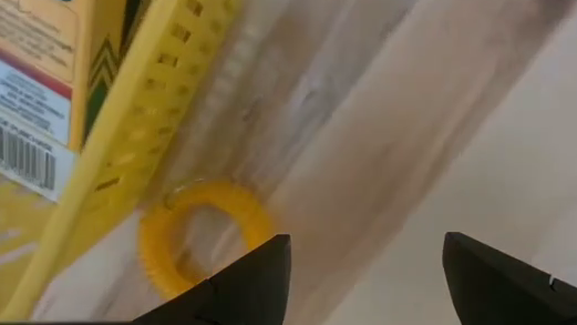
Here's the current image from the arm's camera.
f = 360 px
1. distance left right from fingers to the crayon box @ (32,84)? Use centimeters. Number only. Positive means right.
-8.9
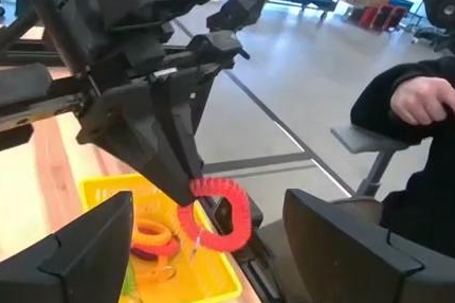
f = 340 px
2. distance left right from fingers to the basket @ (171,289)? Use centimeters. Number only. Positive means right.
-2.1
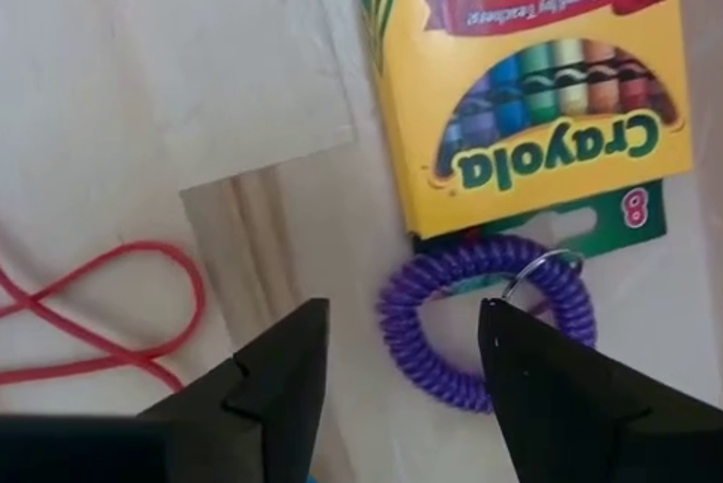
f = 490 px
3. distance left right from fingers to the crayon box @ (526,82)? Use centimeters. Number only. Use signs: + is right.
+2.7
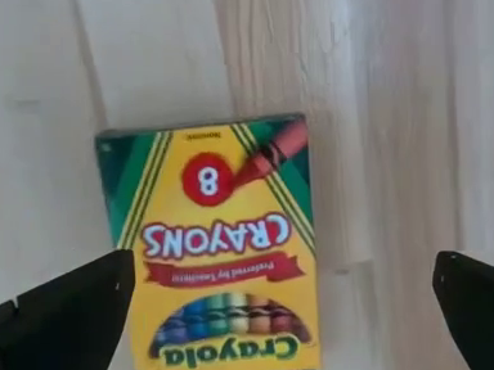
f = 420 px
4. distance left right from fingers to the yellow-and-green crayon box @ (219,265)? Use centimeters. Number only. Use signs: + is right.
-2.0
